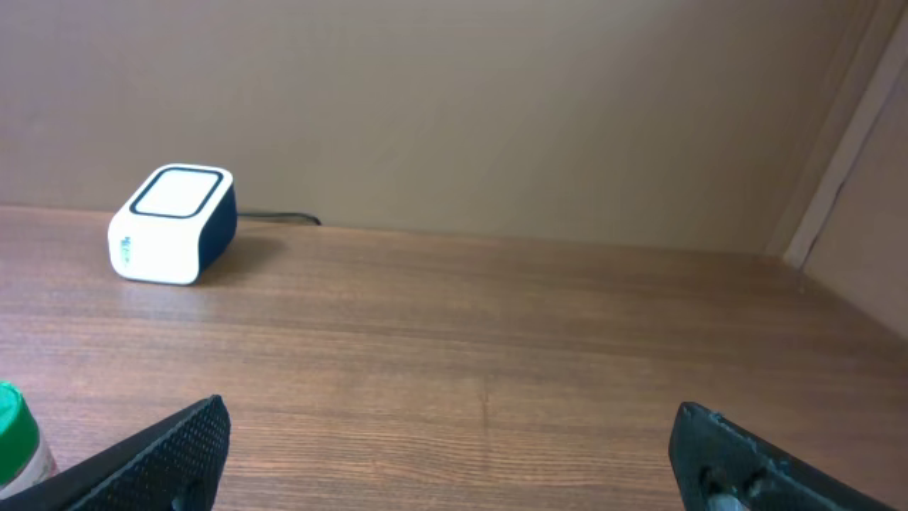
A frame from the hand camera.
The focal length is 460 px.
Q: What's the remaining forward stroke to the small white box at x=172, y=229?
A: Still 13.3 inches.
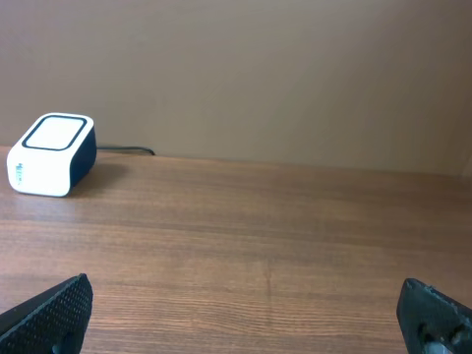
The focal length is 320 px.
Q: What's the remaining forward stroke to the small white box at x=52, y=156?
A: Still 13.4 inches.
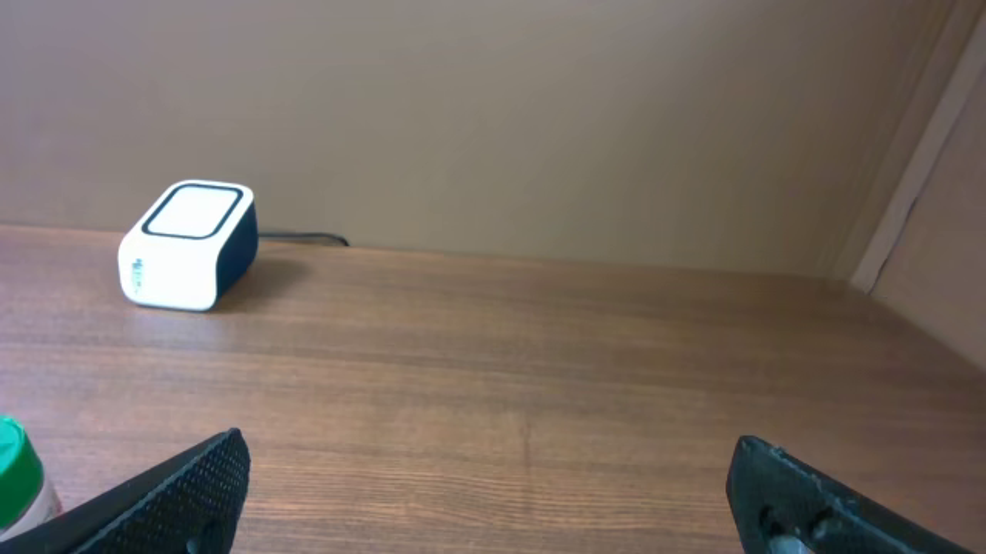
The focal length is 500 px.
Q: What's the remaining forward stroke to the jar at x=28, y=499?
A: Still 3.0 inches.
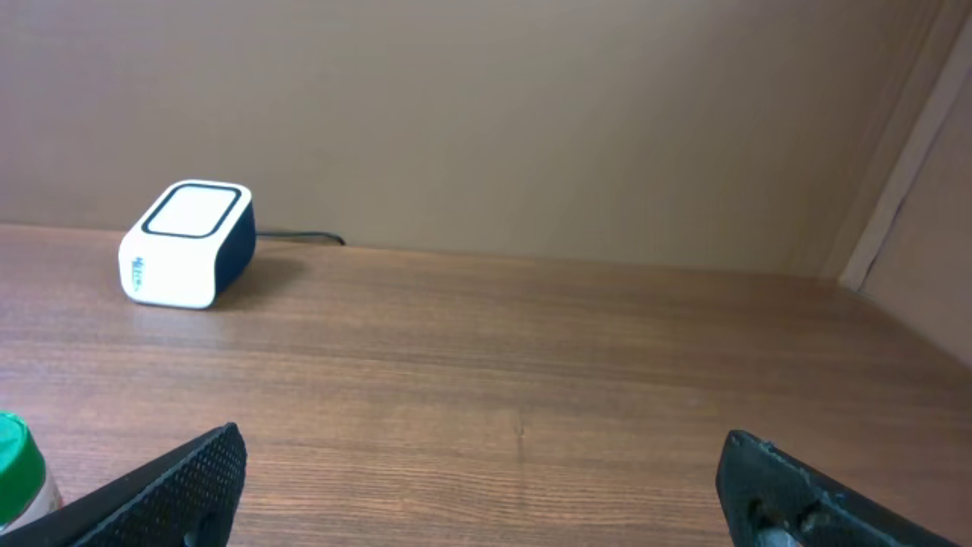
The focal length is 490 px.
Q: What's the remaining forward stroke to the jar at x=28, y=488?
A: Still 3.0 inches.
